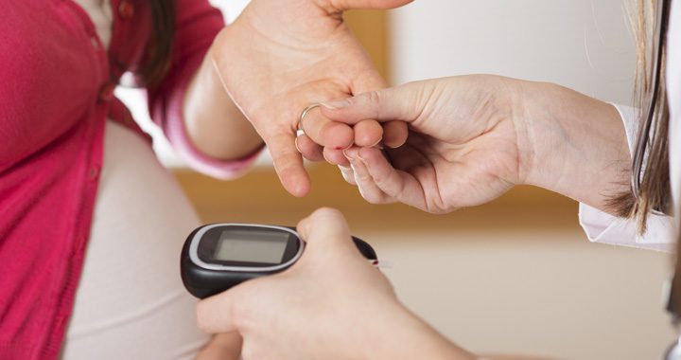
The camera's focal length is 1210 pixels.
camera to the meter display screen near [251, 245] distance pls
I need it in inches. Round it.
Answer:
The depth is 25 in.
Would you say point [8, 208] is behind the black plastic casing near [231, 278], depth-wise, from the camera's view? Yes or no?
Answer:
Yes
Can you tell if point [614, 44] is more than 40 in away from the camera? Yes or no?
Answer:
No
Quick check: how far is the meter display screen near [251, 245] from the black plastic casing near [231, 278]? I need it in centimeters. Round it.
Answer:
~3 cm
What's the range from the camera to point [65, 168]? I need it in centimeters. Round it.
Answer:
Somewhere near 80 cm.
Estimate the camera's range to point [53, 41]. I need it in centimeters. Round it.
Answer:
76 cm, roughly.
